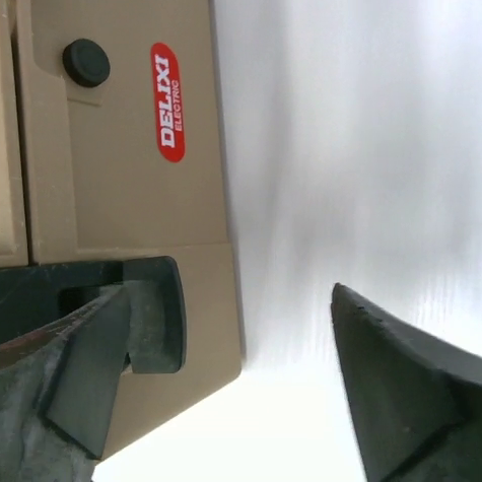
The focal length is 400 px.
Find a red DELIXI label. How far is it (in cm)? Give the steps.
Position in the image: (167, 101)
Edges: (163, 44), (172, 161)
Span in the image = sqrt((172 - 163)**2 + (161 - 44)**2) = 117 px
Physical span ~ 7.7 cm
Depth = focal length * physical span / span in the image = 400 * 7.7 / 117 = 26.3 cm
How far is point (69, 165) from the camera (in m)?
0.182
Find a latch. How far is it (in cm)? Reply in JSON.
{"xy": [149, 310], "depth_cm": 15.3}
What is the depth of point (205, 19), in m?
0.296
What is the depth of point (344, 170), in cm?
25.6
